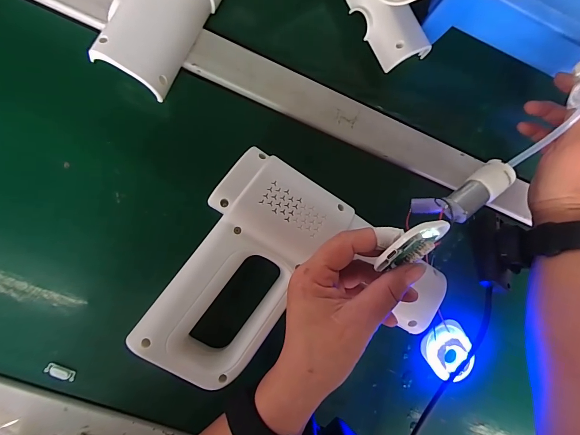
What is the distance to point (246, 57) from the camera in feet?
1.03

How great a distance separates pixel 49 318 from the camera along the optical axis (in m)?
0.28

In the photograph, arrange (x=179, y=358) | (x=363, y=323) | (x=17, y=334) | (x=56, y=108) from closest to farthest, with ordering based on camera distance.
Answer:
(x=363, y=323) → (x=179, y=358) → (x=17, y=334) → (x=56, y=108)

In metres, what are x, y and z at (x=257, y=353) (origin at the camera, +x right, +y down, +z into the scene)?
(-0.025, 0.106, 0.254)

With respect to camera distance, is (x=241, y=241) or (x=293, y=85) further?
(x=293, y=85)

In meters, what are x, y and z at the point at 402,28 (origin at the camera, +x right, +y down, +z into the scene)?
(0.105, -0.177, 0.307)

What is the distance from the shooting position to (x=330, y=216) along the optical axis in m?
0.26

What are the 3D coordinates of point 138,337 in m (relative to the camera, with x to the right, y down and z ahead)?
(-0.111, 0.089, 0.240)

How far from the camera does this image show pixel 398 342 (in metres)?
0.33

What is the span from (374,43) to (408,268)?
22.8 cm

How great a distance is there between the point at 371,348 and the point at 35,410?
0.981 ft

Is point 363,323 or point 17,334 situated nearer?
point 363,323

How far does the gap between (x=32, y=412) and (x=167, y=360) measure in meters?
0.14

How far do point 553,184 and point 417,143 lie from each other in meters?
0.12

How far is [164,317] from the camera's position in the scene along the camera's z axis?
24.3 centimetres

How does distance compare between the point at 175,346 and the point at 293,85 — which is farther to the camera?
the point at 293,85

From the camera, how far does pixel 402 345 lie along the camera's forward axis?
12.88 inches

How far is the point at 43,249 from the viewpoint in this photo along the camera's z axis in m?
0.29

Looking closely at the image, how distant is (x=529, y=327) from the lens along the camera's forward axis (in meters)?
0.28

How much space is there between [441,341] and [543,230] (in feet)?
0.45

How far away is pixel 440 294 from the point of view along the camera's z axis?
282mm

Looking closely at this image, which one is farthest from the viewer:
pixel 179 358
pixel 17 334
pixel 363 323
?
pixel 17 334

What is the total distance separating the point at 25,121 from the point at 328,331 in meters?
0.40
